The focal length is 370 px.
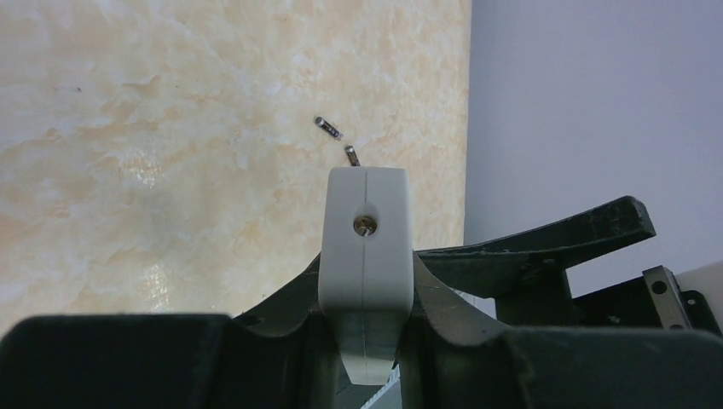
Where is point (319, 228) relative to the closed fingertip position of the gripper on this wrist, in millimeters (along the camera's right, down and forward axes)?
(-58, 10, 297)

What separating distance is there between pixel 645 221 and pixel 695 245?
2.103 feet

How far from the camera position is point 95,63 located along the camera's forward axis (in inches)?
9.85

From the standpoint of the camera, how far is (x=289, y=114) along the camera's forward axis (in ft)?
1.291

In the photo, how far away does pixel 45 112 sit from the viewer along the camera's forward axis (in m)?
0.232

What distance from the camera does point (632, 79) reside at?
65.4 cm

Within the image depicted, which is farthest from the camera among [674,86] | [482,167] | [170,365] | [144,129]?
[482,167]

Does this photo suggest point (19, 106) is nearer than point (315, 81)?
Yes

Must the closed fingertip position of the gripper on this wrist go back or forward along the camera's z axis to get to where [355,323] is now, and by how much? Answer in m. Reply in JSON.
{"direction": "back", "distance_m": 0.062}

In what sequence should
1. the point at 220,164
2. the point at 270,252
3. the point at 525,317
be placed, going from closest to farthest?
the point at 525,317, the point at 220,164, the point at 270,252

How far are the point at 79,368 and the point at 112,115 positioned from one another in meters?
0.290

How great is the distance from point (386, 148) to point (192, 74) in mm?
300

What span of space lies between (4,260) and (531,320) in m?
0.317

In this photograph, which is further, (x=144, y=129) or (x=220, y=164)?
(x=220, y=164)

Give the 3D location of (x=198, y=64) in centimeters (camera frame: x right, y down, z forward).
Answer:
(-14.3, -11.8, 30.8)

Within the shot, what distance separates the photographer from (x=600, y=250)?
183 mm

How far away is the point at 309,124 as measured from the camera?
1.366 ft

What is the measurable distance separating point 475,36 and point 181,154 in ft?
2.243

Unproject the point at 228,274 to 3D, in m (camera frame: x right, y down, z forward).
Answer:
(-0.133, 0.067, 0.351)

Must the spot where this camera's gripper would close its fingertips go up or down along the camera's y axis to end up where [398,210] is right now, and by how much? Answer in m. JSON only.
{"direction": "up", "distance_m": 0.018}

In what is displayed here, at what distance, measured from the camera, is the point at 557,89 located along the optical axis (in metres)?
0.728

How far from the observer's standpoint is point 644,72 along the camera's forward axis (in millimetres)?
643

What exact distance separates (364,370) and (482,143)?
30.53 inches

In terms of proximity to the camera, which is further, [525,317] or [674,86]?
[674,86]

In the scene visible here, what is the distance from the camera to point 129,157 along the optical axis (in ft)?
0.895

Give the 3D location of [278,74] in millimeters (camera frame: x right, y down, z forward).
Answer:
(-91, -133, 376)

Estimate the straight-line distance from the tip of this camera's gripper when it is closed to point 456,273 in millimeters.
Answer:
79
